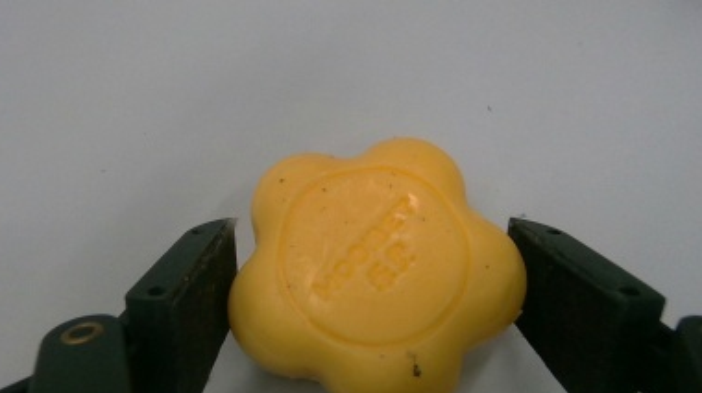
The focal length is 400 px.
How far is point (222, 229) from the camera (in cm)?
8.7
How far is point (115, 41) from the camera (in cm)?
15.4
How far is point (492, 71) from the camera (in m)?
0.140
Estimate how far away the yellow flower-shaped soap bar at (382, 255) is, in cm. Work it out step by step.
Physical span: about 5.4 cm
Endpoints: (286, 375), (455, 165)
Span in the image = sqrt((455 - 286)^2 + (375 - 165)^2) = 270 px
Distance = focal length * physical span / span in the image = 400 * 5.4 / 270 = 8.0 cm
